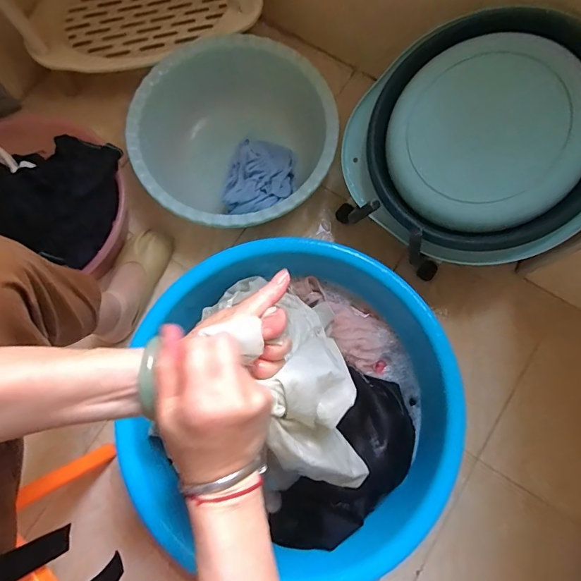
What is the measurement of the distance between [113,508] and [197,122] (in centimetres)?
74.2

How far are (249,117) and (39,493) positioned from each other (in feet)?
2.42

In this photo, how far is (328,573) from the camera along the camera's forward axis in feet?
1.75

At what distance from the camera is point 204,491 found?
0.28 metres

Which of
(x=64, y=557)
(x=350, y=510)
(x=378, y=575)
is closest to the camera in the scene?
(x=378, y=575)

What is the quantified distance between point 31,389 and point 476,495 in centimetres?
70.9

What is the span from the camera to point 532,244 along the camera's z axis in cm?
58.3

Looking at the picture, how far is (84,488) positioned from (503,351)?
80.5 centimetres

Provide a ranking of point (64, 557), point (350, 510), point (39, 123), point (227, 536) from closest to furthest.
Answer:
point (227, 536) < point (350, 510) < point (64, 557) < point (39, 123)

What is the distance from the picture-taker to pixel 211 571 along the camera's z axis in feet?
0.86

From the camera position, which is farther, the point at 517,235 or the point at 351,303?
the point at 351,303

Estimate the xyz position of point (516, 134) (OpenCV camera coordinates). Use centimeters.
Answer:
(31.8, -22.0, 56.0)

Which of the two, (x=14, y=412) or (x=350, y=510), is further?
(x=350, y=510)

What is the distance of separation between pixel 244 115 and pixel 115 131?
0.30 meters

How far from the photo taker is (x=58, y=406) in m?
0.29

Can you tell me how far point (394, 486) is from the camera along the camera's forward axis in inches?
24.04

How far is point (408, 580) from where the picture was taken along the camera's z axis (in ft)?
2.18

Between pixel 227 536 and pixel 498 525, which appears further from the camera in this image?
pixel 498 525

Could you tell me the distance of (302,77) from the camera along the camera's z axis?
0.76 meters

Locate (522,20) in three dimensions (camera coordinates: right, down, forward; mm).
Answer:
(320, -373, 551)

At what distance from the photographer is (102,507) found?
0.71 meters

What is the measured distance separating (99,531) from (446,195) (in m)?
0.81

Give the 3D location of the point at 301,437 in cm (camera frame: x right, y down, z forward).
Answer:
(1.1, 15.0, 40.7)
